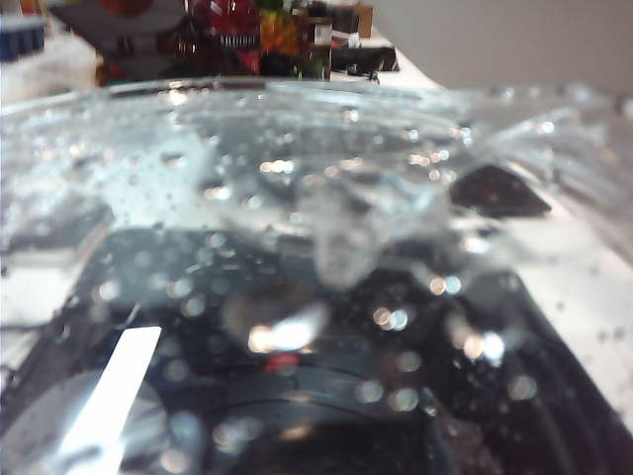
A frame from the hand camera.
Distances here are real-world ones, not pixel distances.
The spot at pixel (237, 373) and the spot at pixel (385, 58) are 36.7 inches apart.
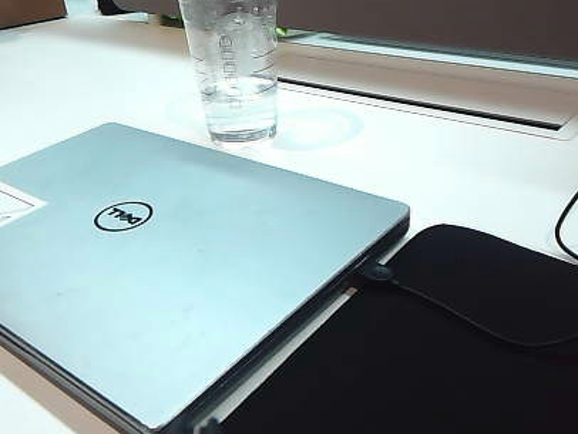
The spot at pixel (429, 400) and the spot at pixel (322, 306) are 3.3 inches apart.
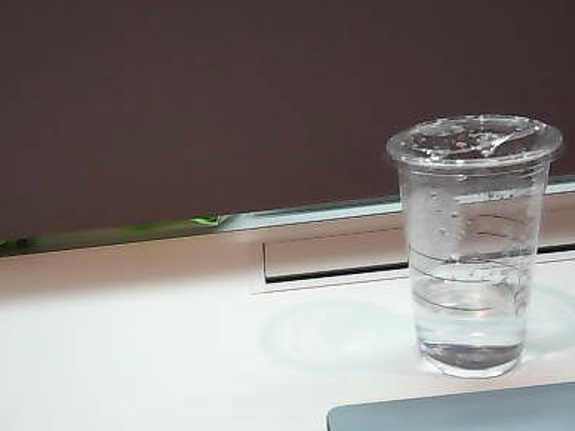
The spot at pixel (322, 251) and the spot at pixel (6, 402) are 12.2 inches apart.
